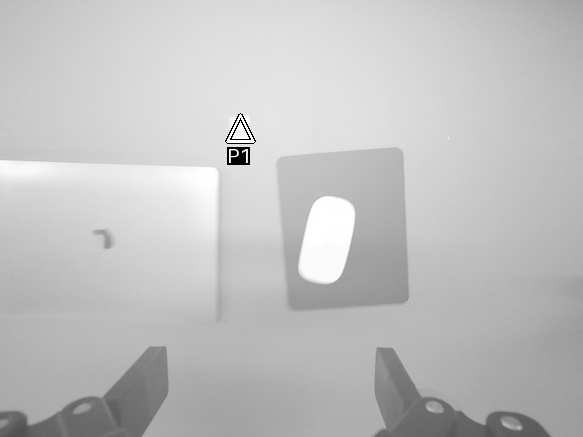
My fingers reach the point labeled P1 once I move 5.9cm left, 15.6cm up and 30.2cm forward.
